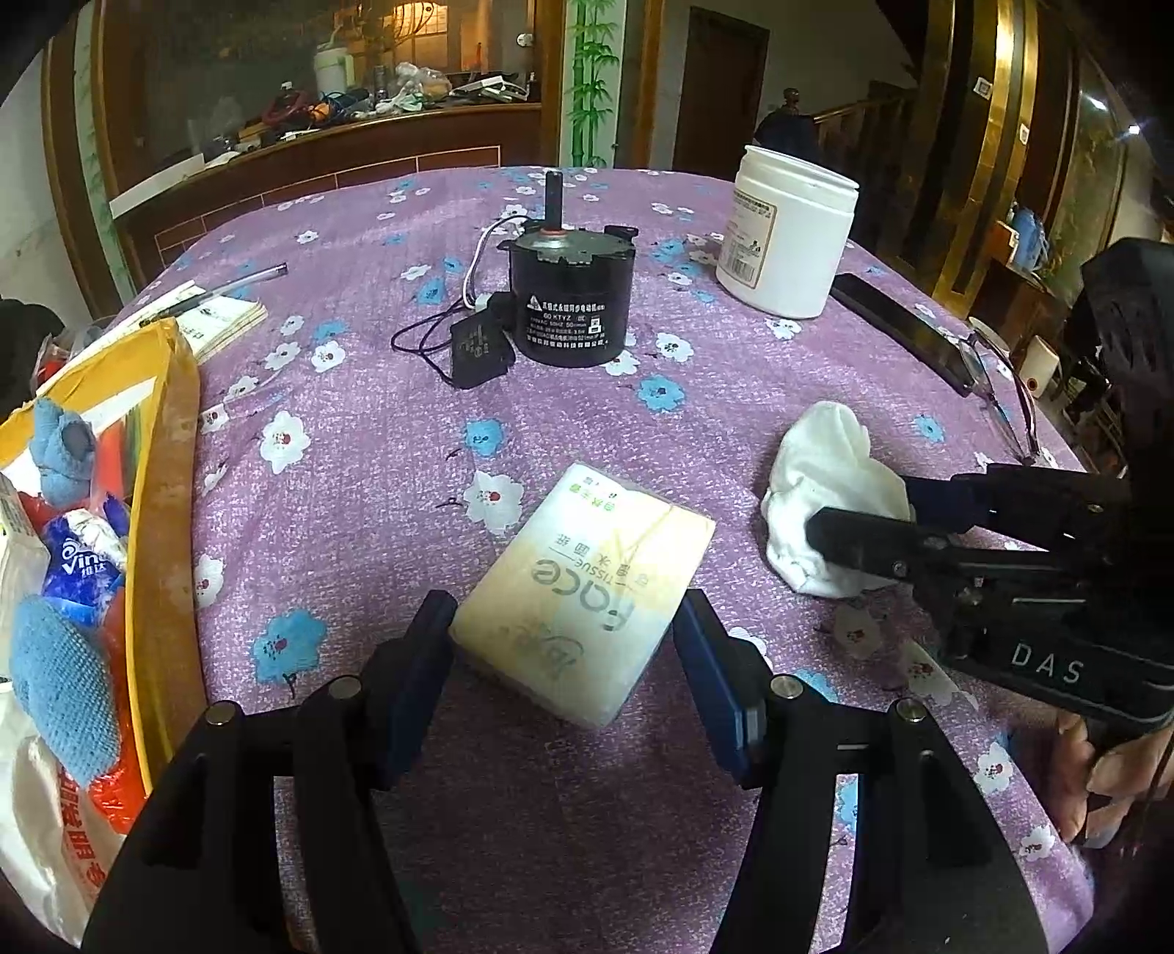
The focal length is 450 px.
[request] Is the tissue pack at pixel (588, 588)'s width under 26 mm?
[reply] no
[request] The tissue pack at pixel (588, 588) — depth? (in mm)
[reply] 109
